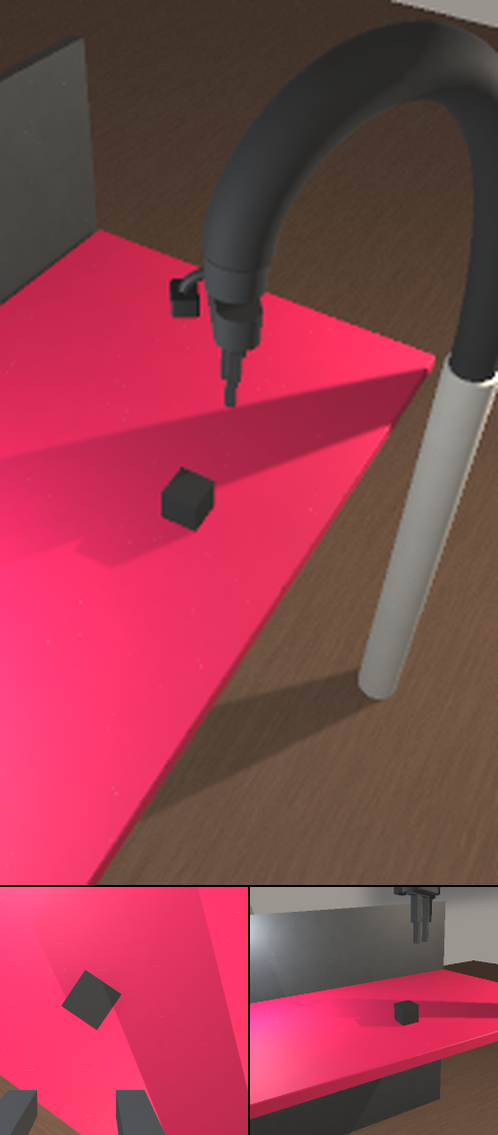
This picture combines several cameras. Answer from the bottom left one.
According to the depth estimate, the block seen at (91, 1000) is 0.27 m from the camera.
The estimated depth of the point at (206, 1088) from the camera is 0.34 m.
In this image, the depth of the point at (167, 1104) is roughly 0.34 m.
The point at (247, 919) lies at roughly 0.33 m from the camera.
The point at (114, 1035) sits 0.33 m from the camera.
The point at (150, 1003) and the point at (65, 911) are 0.17 m apart.
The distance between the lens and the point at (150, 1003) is 0.33 m.
